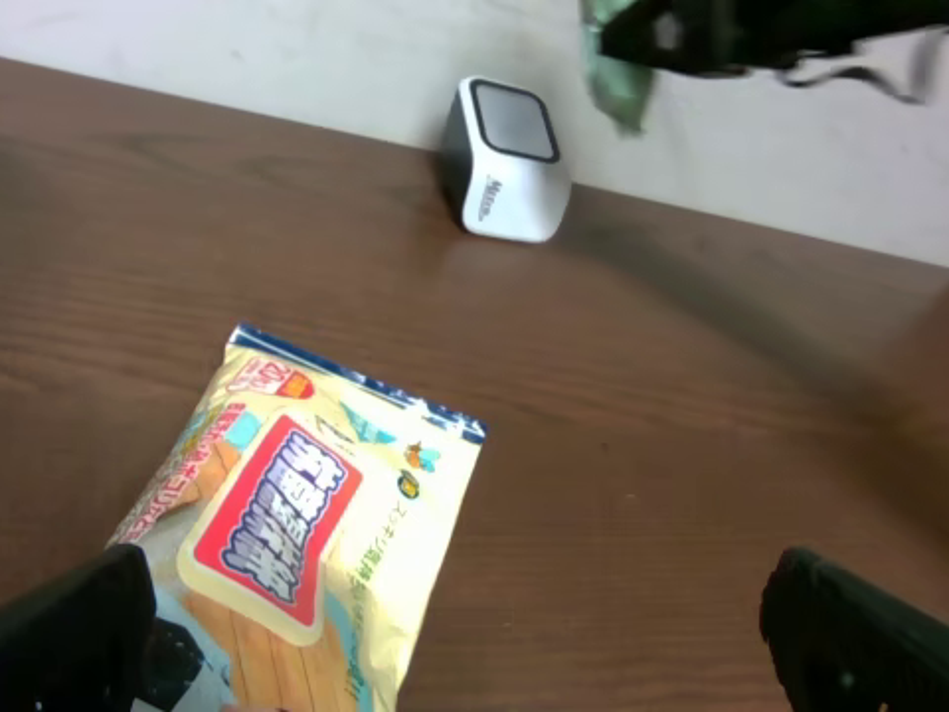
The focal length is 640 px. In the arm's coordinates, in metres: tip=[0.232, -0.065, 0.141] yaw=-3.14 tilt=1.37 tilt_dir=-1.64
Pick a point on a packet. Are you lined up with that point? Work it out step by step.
Packet: pixel (289, 521)
Going straight down, the gripper lands: below the image
Offset right in the image ≈ -0.022 m
Offset up in the image ≈ 0.085 m
Image right, in the arm's axes = (cos(yaw), sin(yaw)) = (cos(-3.14), sin(-3.14)) = (-1.000, -0.002)
Image up, in the arm's axes = (-sin(yaw), cos(yaw)) = (0.002, -1.000)
Move = offset right · image right + offset up · image up = -0.022 · (-1.000, -0.002) + 0.085 · (0.002, -1.000) = (0.022, -0.085) m
New position = tip + move = (0.232, -0.065) + (0.022, -0.085) = (0.254, -0.150) m
Length of the move = √(0.022² + (-0.085)²) = 0.088 m
Lined up (within 0.02 m)? 0.088 ≥ 0.02, so no
